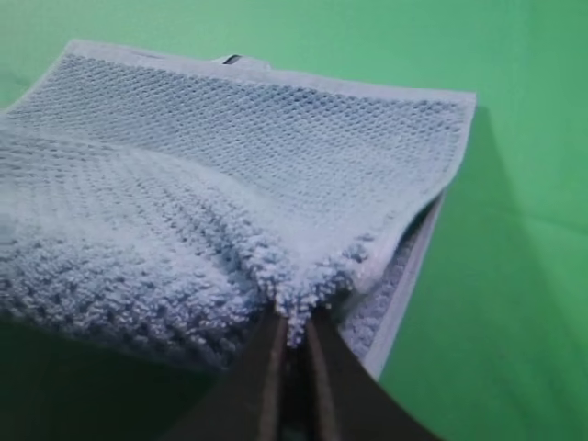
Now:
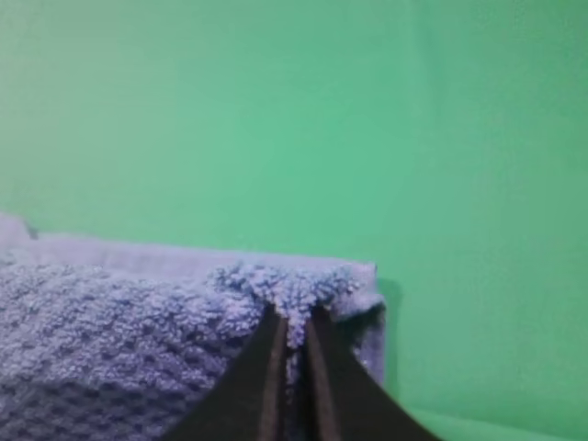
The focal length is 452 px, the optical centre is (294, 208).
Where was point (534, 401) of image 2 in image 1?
[567, 203]
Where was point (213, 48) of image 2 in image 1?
out of view
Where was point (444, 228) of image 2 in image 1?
[533, 109]
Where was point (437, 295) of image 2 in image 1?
[521, 144]
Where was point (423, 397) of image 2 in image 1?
[500, 193]
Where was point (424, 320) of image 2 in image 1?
[509, 155]
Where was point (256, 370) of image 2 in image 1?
on the gripper
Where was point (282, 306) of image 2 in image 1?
moved
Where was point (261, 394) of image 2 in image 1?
on the gripper
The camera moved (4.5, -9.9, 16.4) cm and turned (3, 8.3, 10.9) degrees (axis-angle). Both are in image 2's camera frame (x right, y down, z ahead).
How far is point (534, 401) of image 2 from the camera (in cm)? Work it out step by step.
In image 1: (567, 203)
Lens distortion: small
With the camera's turn undone = (567, 203) rotated by (-3, -8.3, -10.9) degrees = (481, 184)
Disparity in y = 184 − 401 = -217 px
Pixels from centre = 184 − 208 = -24 px
Depth = (focal length × move down − pixels from centre × move ahead) / disparity = (452 × (-9.9) − (-24) × 16.4) / (-217) = (-4474.8 − (-393.6)) / (-217) = -4081.2 / (-217) = 18.8 cm
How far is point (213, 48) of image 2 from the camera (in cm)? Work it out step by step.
In image 1: out of view, so can't triangulate
Depth by eye ≈ 28.9 cm
